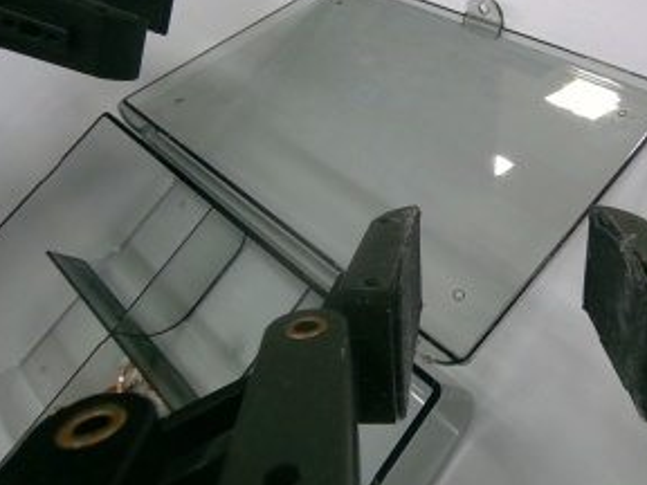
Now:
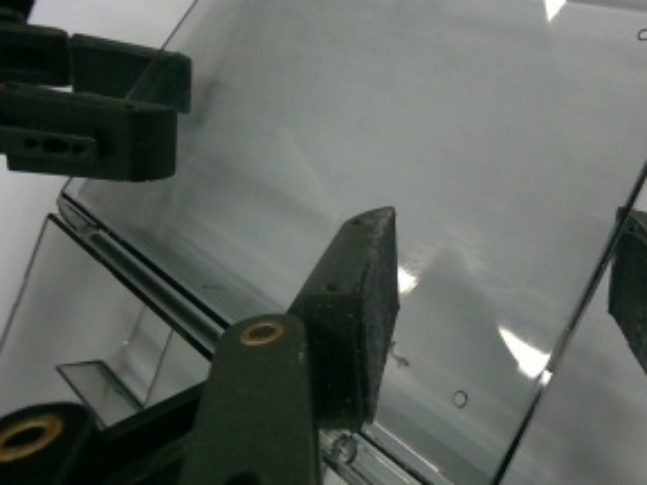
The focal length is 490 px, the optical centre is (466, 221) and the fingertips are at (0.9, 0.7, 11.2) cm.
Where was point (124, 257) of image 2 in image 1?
[182, 155]
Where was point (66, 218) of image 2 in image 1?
[125, 119]
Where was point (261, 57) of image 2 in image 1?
[331, 58]
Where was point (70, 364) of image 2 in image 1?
[59, 254]
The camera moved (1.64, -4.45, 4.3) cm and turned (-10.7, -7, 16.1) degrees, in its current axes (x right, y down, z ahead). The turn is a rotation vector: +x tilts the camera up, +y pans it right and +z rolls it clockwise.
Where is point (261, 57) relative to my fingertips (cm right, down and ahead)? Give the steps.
In image 1: (331, 58)
Lens distortion: small
Without the rotation = (331, 58) rotated by (10.7, 7, -16.1) degrees = (331, -4)
Disparity in x = 331 - 261 = 70 px
Pixels from centre = 331 - 466 = -135 px
Depth = (focal length * move right - pixels from centre * move ahead) / disparity = (490 * 1.64 - (-135) * 4.3) / 70 = (803.6 - (-580.5)) / 70 = 1384.1 / 70 = 19.8 cm
Right of the camera = (x - centre x) * depth / focal length = (261 - 466) * 19.8 / 490 = -8.3 cm
Down from the camera = (y - centre y) * depth / focal length = (57 - 221) * 19.8 / 490 = -6.6 cm
From the fingertips = (right, down, depth) - fingertips = (-8.3, -6.6, 19.8) - (0.9, 0.7, 11.2) = (-9.2, -7.3, 8.6) cm
Between the fingers? no
